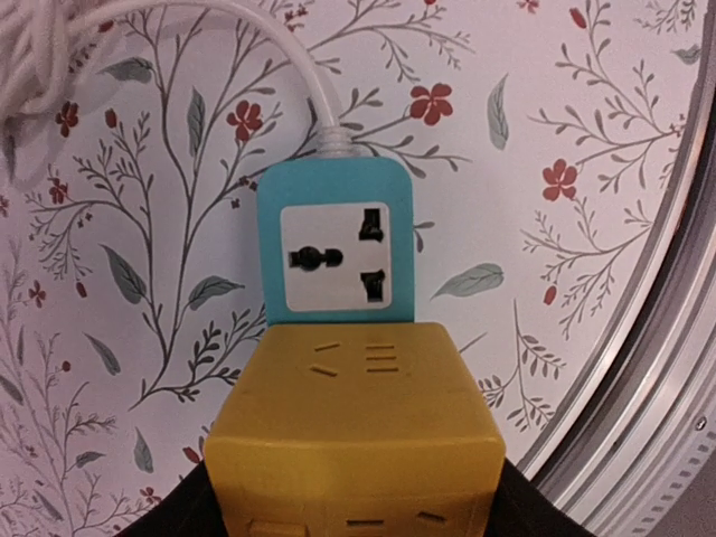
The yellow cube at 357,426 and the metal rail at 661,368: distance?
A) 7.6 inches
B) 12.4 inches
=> A)
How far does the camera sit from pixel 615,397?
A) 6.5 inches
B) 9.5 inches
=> A)
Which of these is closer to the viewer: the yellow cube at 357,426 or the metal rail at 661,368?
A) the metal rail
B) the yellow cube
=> B)
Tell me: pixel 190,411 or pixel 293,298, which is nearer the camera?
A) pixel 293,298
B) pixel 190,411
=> A)
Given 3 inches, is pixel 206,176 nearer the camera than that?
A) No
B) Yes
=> A)
